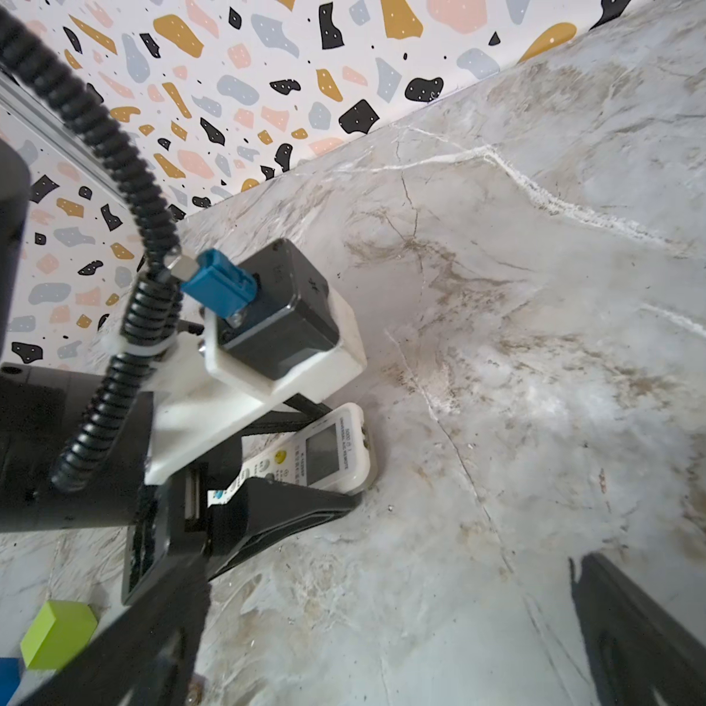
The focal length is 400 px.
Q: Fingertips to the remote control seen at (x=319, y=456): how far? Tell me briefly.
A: 14.0 centimeters from the fingertips.
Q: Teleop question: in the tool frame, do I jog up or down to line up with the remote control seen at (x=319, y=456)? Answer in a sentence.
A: Move the gripper down.
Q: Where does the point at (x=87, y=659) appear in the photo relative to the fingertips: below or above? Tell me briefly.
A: The point at (x=87, y=659) appears below the fingertips in the photo.
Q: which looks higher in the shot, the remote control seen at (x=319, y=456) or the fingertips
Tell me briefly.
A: In the shot, the remote control seen at (x=319, y=456) appears higher than the fingertips.
